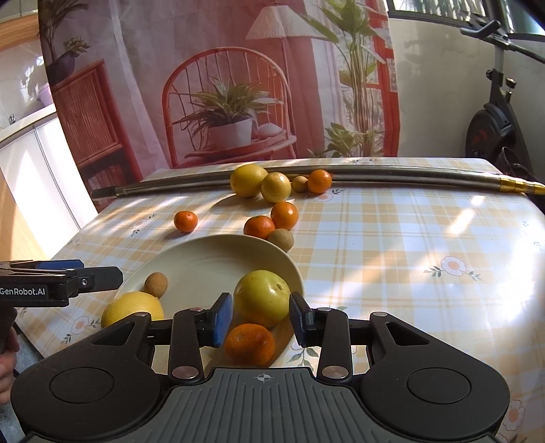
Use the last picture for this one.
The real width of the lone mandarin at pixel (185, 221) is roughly 36 millimetres.
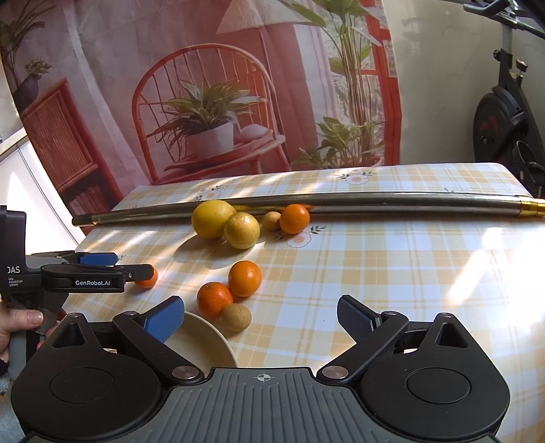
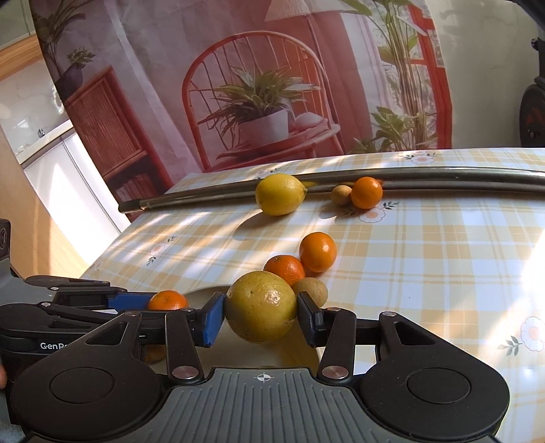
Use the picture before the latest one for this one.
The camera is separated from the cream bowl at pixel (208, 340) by 210 millimetres.
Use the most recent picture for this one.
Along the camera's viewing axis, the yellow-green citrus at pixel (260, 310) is 116 millimetres out.
